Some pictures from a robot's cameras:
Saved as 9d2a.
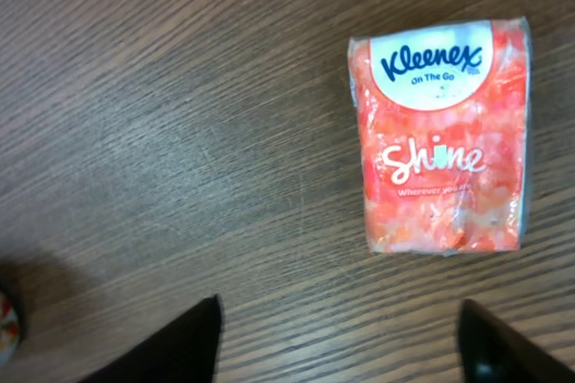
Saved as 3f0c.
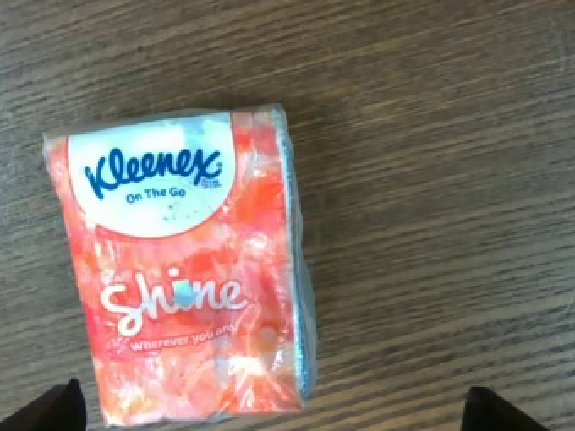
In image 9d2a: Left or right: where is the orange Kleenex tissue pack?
right
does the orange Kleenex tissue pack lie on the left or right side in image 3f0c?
left
